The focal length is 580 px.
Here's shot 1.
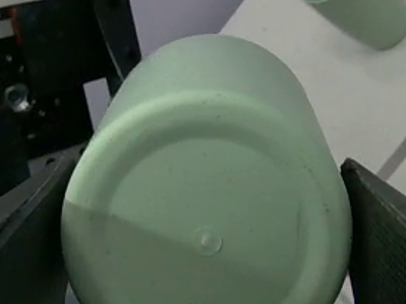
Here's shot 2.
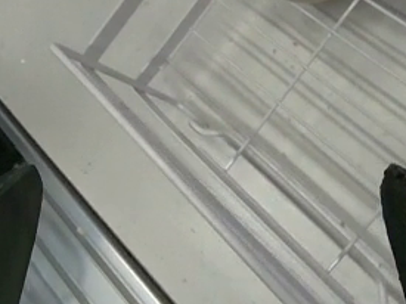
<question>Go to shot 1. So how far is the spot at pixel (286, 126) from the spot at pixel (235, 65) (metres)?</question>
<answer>0.027 m</answer>
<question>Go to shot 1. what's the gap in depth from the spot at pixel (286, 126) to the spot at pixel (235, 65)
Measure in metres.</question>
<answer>Around 0.021 m deeper.</answer>
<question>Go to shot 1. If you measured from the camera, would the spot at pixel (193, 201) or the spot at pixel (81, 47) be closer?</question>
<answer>The spot at pixel (193, 201).</answer>
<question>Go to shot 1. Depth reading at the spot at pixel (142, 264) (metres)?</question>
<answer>About 0.115 m from the camera.</answer>
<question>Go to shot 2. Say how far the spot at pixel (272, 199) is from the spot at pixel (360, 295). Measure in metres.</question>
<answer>My estimate is 0.079 m.</answer>
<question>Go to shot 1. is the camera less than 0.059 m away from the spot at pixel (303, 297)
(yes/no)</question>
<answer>no</answer>
